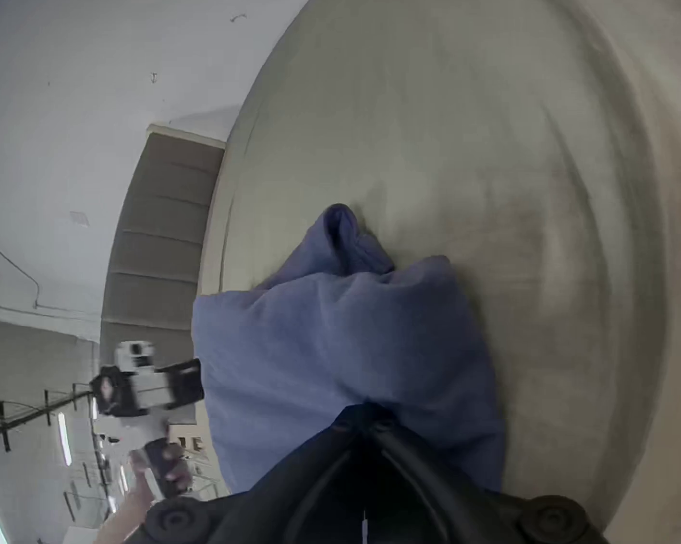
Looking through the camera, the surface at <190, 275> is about 88.4 centimetres away.
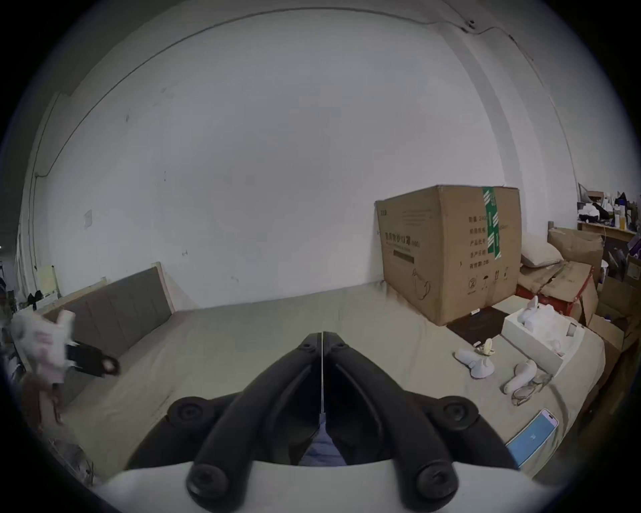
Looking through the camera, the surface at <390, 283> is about 106.0 centimetres away.
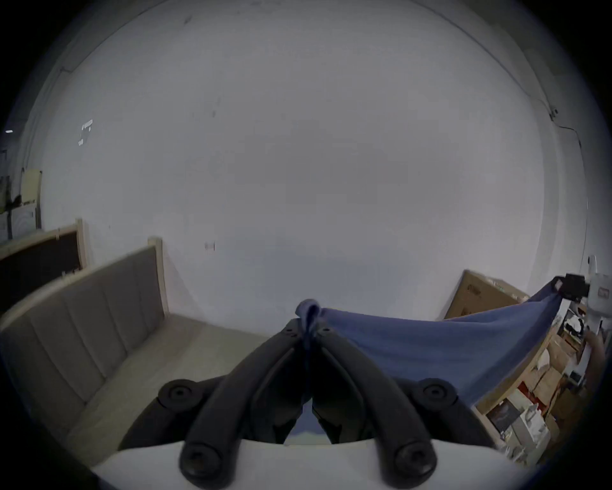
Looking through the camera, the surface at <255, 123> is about 54.4 centimetres away.
